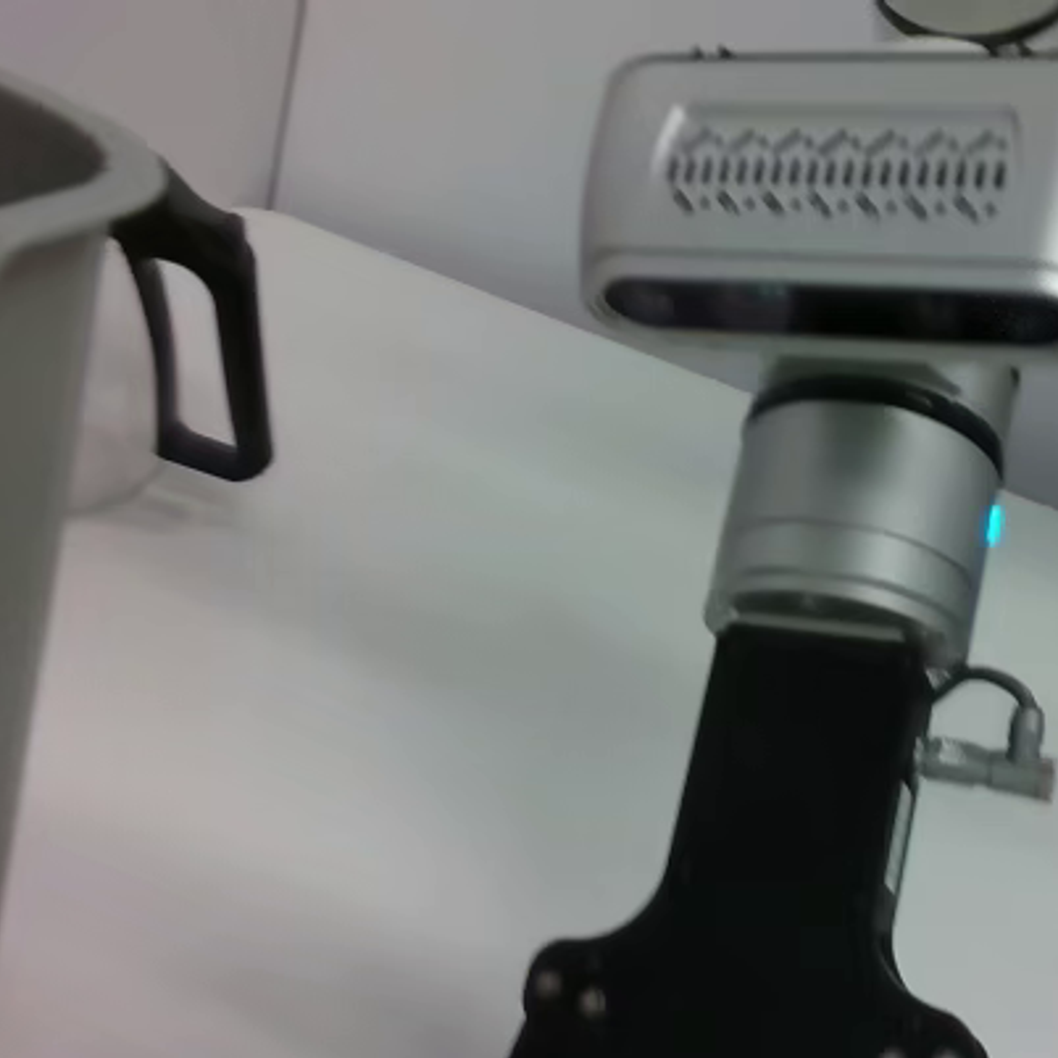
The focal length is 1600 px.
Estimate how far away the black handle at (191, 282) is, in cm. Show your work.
Actual size ~ 10.7 cm
Opposite edges: (168, 166), (230, 479)
Size in the image = sqrt((230 - 168)**2 + (479 - 166)**2) = 319 px
Depth = focal length * actual size / size in the image = 1600 * 10.7 / 319 = 53.7 cm
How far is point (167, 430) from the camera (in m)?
0.568
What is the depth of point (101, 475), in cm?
56.9
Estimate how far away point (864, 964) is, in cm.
27.7
